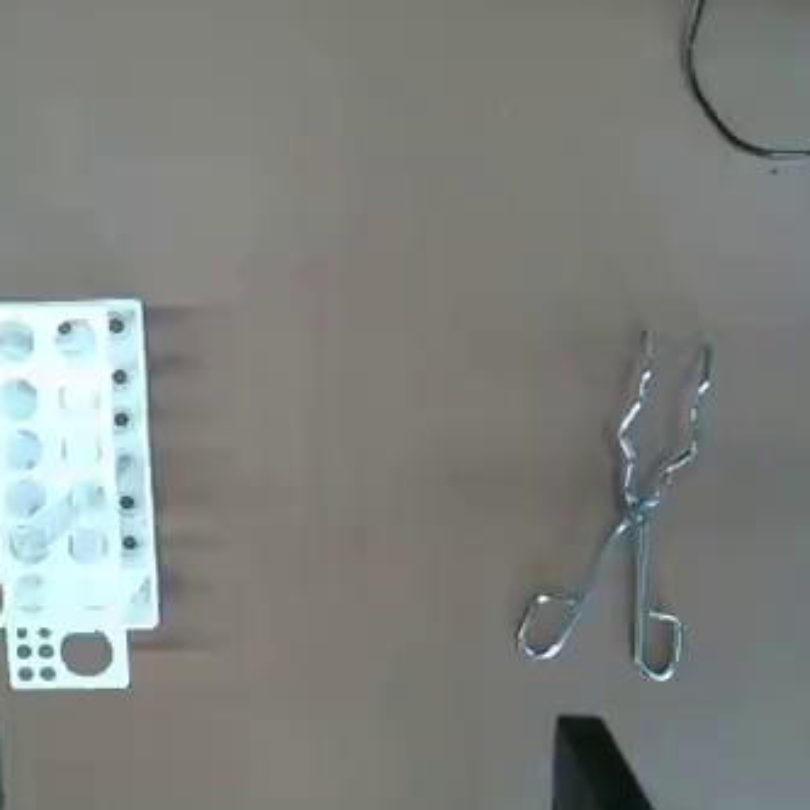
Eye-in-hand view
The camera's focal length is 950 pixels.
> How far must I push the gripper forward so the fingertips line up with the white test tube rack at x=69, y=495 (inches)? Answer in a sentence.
Looking down the gripper's axis, the fingertips are behind the white test tube rack at x=69, y=495 by 14.7 inches.
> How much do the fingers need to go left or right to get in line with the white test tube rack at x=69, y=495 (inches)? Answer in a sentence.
Centering the tool tip on the white test tube rack at x=69, y=495 calls for a sideways translation of 5.8 inches to the left.
